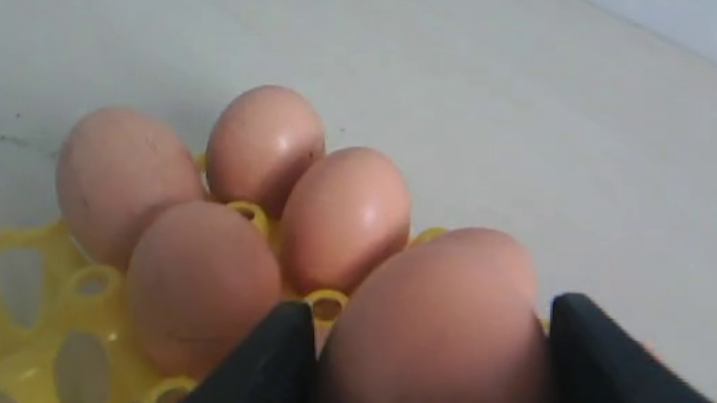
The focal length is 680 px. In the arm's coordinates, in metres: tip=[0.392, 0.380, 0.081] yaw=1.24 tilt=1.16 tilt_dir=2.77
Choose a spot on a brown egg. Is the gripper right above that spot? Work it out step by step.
Brown egg: pixel (430, 387)
Going straight down, the gripper lands at: (430, 350)
Offset right in the picture ≈ -0.002 m
Offset up in the picture ≈ -0.016 m
Picture right, in the arm's axes = (cos(yaw), sin(yaw)) = (cos(1.24), sin(1.24)) = (0.325, 0.946)
Picture up, in the arm's axes = (-sin(yaw), cos(yaw)) = (-0.946, 0.325)
Move = offset right × picture right + offset up × picture up = -0.002 × (0.325, 0.946) + (-0.016) × (-0.946, 0.325) = (0.014, -0.007) m
Target = tip + move = (0.392, 0.380) + (0.014, -0.007) = (0.406, 0.373) m
Distance to move = √(0.014² + (-0.007)²) = 0.016 m
Lined up (within 0.02 m)? 0.016 < 0.02, so yes
